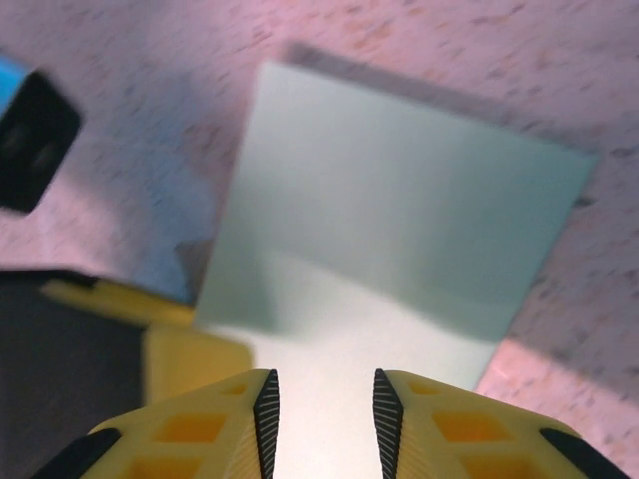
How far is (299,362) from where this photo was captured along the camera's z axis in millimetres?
144

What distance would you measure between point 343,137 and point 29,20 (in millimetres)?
202

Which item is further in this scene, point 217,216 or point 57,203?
point 57,203

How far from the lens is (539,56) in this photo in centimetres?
9.2

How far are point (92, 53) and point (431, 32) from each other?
6.36 inches

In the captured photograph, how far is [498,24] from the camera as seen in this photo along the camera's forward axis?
9.5 centimetres

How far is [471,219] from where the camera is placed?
0.105 metres

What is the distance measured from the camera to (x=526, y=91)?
94mm

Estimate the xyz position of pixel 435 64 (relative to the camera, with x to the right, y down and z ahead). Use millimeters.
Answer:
(31, -48, 104)

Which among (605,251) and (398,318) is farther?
(398,318)

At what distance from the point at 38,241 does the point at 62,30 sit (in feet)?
0.408

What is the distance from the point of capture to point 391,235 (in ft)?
0.386

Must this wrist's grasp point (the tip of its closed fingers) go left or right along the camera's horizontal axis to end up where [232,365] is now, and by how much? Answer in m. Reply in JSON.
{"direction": "left", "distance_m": 0.028}

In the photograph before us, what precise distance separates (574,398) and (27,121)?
173 millimetres

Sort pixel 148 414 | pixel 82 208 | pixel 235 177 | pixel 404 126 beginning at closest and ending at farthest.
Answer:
1. pixel 148 414
2. pixel 404 126
3. pixel 235 177
4. pixel 82 208

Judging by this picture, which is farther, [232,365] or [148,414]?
[232,365]

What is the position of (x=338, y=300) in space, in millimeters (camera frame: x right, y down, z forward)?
(6, 19, 131)

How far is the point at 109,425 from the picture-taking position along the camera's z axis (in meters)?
0.064

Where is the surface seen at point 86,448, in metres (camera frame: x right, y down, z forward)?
(-0.035, 0.031, 0.058)

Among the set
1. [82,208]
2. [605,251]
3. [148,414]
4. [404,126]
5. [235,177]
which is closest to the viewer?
[148,414]

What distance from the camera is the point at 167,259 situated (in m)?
0.176

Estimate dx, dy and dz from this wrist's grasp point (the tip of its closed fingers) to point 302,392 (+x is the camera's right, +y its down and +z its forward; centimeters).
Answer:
(-0.8, 2.1, 5.3)

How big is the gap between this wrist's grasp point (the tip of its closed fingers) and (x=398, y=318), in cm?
3.8

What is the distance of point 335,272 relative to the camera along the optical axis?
0.426ft

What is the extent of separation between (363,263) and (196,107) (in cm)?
9.1

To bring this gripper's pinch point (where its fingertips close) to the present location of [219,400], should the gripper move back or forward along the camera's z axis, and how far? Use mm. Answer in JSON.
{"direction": "back", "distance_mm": 20}

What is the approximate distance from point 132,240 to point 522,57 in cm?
17.4
